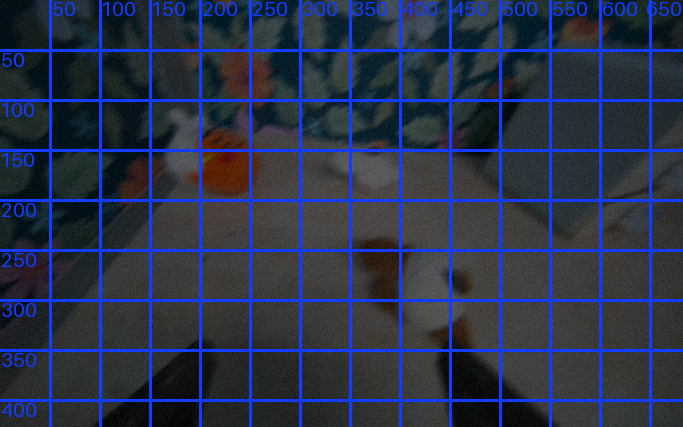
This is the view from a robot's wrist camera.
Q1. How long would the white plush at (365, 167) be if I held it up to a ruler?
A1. about 7.4 centimeters

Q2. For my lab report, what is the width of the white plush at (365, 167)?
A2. about 5.2 centimeters

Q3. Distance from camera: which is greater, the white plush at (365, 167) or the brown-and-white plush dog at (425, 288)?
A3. the white plush

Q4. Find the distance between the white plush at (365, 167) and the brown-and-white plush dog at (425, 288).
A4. about 16.3 centimeters

